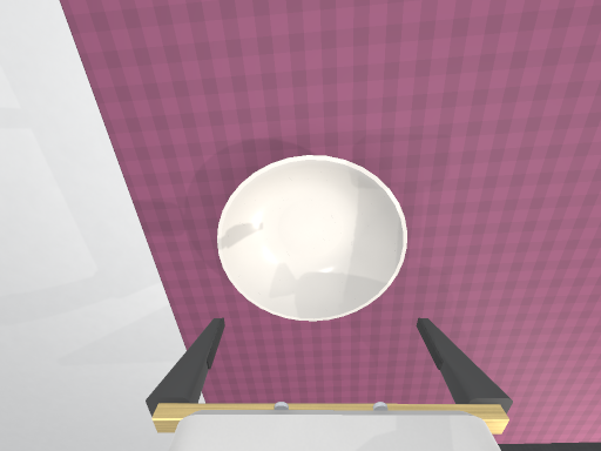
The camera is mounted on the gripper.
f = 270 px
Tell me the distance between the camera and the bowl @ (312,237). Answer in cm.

24.7

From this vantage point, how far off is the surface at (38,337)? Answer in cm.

148.0

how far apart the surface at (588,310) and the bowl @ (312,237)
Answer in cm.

30.4

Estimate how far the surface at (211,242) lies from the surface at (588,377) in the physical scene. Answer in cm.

47.2

